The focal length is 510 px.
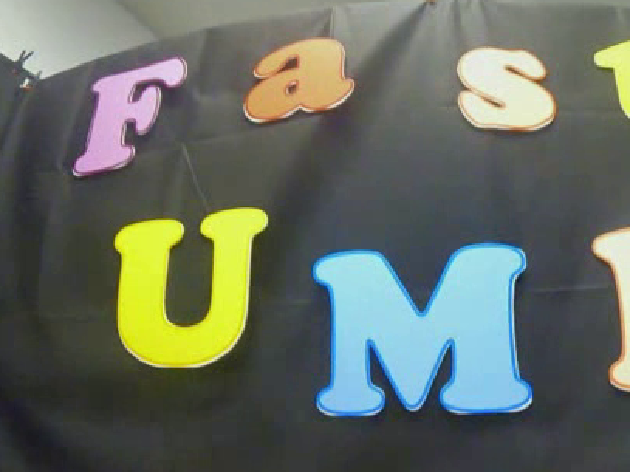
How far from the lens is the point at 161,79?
1.134 meters

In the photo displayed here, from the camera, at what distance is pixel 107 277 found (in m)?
0.955

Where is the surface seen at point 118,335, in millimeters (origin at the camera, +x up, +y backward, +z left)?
(-198, -903, 389)

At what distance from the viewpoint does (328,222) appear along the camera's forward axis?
87.7 cm

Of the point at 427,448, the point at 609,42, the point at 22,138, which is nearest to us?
the point at 427,448

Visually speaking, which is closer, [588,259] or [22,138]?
[588,259]

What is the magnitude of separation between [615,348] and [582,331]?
0.200ft

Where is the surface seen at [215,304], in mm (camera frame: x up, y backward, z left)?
(-131, -869, 178)

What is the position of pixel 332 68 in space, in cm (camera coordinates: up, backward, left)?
(40.7, -100.6, -2.4)

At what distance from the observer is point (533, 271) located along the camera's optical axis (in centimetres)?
73.5

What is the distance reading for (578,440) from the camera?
0.603m

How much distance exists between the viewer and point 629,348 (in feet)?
2.071

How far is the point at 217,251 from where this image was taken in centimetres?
90.9

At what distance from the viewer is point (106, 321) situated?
0.922 metres

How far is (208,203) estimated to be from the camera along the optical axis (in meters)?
0.961

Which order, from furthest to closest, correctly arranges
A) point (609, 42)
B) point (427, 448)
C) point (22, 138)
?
1. point (22, 138)
2. point (609, 42)
3. point (427, 448)

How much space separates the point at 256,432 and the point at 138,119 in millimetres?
820

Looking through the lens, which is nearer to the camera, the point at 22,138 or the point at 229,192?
the point at 229,192

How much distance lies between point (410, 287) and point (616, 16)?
2.872 feet

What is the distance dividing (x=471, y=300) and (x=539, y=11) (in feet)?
2.565

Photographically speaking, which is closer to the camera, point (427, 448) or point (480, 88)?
point (427, 448)

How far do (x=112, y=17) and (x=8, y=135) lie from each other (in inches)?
61.62

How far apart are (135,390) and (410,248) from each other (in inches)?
23.12
